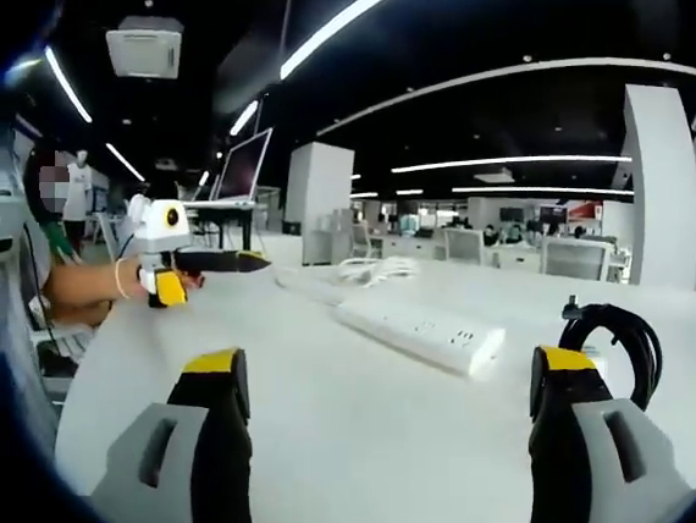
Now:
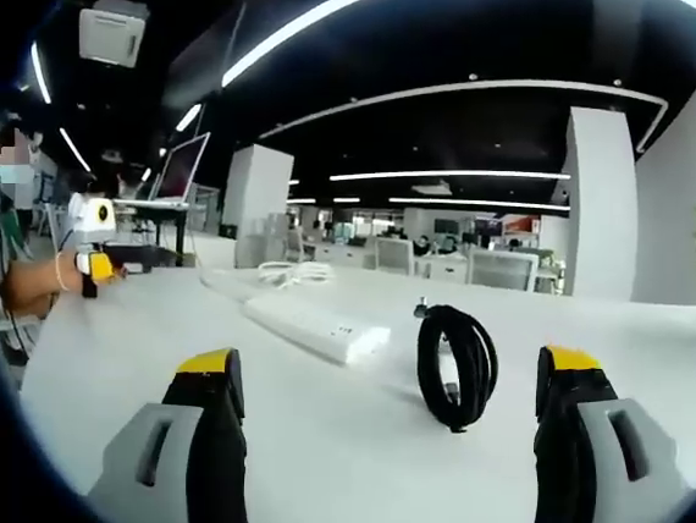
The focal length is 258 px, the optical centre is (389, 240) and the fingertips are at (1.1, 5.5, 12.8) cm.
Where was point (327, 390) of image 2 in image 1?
[435, 399]
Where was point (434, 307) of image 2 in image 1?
[587, 306]
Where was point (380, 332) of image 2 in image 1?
[496, 335]
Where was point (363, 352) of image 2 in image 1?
[483, 359]
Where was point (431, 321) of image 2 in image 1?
[583, 326]
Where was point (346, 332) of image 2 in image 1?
[466, 338]
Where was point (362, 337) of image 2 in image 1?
[483, 343]
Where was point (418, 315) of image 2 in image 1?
[565, 317]
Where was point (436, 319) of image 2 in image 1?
[592, 323]
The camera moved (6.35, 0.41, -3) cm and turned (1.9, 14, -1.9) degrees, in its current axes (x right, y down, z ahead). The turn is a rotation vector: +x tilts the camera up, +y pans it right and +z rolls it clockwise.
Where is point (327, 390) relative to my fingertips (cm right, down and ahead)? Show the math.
In image 1: (435, 399)
Lens distortion: too large to triangulate
Depth ≈ 20.7 cm
Right of the camera ≈ -5.7 cm
Down from the camera ≈ 14.0 cm
From the fingertips = (right, down, depth) - fingertips = (-5.7, 14.0, 20.7) - (1.1, 5.5, 12.8) = (-6.8, 8.5, 7.9) cm
Between the fingers? no
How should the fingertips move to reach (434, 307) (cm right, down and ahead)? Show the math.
In image 1: (587, 306)
Lens distortion: too large to triangulate
Depth ≈ 18.6 cm
Right of the camera ≈ 3.3 cm
Down from the camera ≈ 5.0 cm
From the fingertips = (right, down, depth) - fingertips = (3.3, 5.0, 18.6) - (1.1, 5.5, 12.8) = (2.2, -0.5, 5.8) cm
Between the fingers? no
